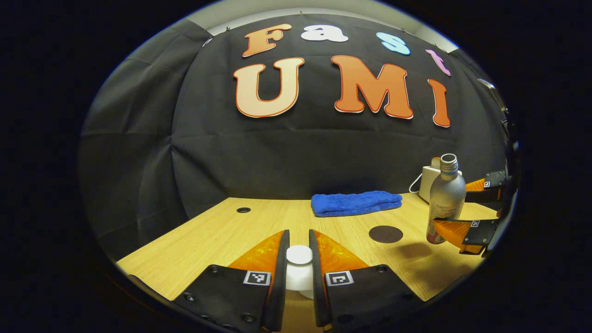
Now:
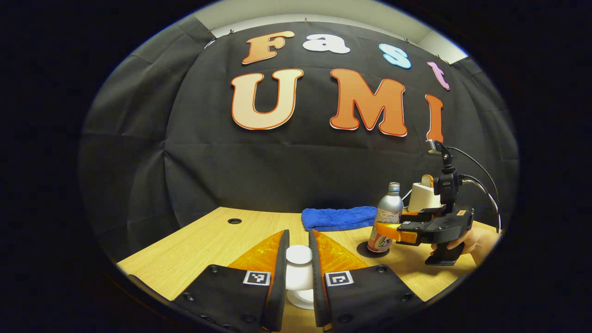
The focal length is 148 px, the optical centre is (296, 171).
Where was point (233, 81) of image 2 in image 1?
[235, 73]
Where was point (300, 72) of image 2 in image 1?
[301, 60]
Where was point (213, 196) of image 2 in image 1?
[222, 187]
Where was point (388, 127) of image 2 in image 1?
[393, 109]
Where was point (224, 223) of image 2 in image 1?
[232, 212]
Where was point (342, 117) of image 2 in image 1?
[346, 100]
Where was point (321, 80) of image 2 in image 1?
[323, 67]
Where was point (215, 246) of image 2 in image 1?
[223, 234]
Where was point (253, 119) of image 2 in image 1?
[257, 107]
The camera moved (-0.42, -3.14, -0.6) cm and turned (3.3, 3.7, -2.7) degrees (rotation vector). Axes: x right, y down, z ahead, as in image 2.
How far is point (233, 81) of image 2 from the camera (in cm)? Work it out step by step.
In image 1: (235, 73)
Lens distortion: too large to triangulate
Estimated depth ≈ 53.1 cm
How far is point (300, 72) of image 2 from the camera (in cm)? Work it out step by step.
In image 1: (301, 60)
Lens distortion: too large to triangulate
Estimated depth ≈ 50.0 cm
